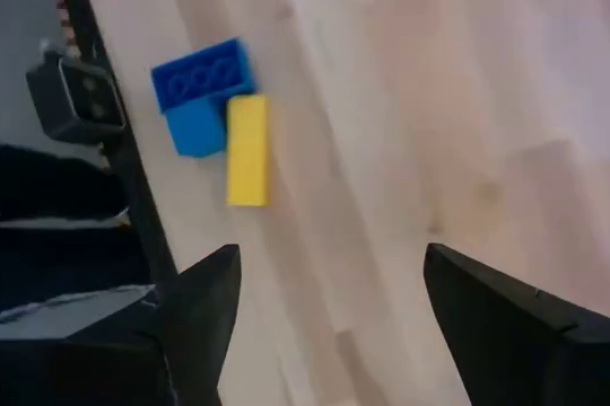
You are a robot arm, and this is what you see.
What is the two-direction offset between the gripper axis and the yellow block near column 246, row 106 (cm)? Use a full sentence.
The gripper should go 5.0 centimeters to the left and 3.0 centimeters up.
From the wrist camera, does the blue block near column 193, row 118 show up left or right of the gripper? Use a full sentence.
Aligning the TCP with the blue block near column 193, row 118 requires a shift to the left.
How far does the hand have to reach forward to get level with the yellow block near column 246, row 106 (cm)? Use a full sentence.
Ignoring sideways offset, the yellow block near column 246, row 106 is ahead of the fingertips along the gripper's axis by 15.0 centimeters.
